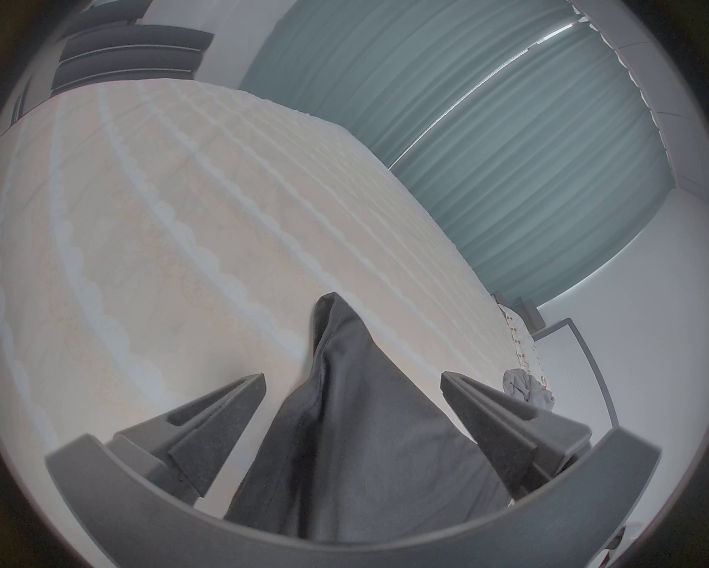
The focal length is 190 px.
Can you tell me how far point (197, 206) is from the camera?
12.6 cm

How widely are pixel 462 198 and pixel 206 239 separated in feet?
4.622

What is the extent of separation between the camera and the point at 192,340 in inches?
3.45

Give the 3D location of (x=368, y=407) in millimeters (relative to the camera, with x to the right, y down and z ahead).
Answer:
(11, 91, 127)

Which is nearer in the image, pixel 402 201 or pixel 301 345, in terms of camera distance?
pixel 301 345

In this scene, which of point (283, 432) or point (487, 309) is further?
point (487, 309)

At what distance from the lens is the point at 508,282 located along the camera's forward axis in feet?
4.364

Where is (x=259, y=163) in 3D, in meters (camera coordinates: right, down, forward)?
(-0.123, -0.158, 0.211)

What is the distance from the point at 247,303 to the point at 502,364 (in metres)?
0.706

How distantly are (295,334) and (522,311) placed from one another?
1896 mm

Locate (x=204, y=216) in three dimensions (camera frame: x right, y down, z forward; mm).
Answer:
(-122, -55, 127)

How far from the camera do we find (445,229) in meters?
1.264

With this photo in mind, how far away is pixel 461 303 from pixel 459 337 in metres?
0.158

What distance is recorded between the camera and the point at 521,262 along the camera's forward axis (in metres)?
1.172

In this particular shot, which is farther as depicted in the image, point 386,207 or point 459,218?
point 459,218

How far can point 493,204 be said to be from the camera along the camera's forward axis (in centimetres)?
105.5

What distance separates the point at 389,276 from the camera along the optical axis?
0.894ft

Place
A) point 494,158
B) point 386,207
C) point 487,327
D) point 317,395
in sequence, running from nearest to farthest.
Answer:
point 317,395 < point 386,207 < point 487,327 < point 494,158

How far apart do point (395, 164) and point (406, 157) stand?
0.083 meters

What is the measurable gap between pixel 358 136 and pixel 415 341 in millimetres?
1400

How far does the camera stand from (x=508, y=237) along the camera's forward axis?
1.120 m

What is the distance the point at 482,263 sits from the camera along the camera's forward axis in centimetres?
129.3

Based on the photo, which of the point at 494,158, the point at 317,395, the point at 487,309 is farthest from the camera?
the point at 494,158
